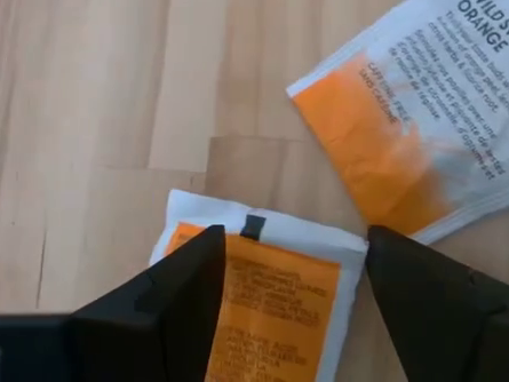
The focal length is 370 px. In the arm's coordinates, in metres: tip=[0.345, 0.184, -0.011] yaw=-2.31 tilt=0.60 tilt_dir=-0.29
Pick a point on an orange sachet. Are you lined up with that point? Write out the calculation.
Orange sachet: at (260, 315)
Where the gripper would land if it went straight down: (299, 244)
Gap right in the picture ≈ -0.009 m
Gap up in the picture ≈ -0.019 m
Picture right, in the arm's axes = (cos(yaw), sin(yaw)) = (cos(-2.31), sin(-2.31)) = (-0.674, -0.739)
Picture up, in the arm's axes = (-sin(yaw), cos(yaw)) = (0.739, -0.674)
Move = gap right × picture right + gap up × picture up = -0.009 × (-0.674, -0.739) + (-0.019) × (0.739, -0.674) = (-0.008, 0.019) m
Goal = tip + move = (0.345, 0.184) + (-0.008, 0.019) = (0.337, 0.203) m
Distance to move = √((-0.008)² + 0.019²) = 0.021 m
Lined up (within 0.02 m)? 0.021 ≥ 0.02, so no
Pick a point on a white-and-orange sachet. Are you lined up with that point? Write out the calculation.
White-and-orange sachet: at (468, 97)
Where the gripper would land if it went straight down: (299, 244)
Gap right in the picture ≈ 0.047 m
Gap up in the picture ≈ 0.036 m
Picture right, in the arm's axes = (cos(yaw), sin(yaw)) = (cos(-2.31), sin(-2.31)) = (-0.674, -0.739)
Picture up, in the arm's axes = (-sin(yaw), cos(yaw)) = (0.739, -0.674)
Move = gap right × picture right + gap up × picture up = 0.047 × (-0.674, -0.739) + 0.036 × (0.739, -0.674) = (-0.005, -0.059) m
Goal = tip + move = (0.345, 0.184) + (-0.005, -0.059) = (0.340, 0.125) m
Distance to move = √((-0.005)² + (-0.059)²) = 0.059 m
Lined up (within 0.02 m)? 0.059 ≥ 0.02, so no
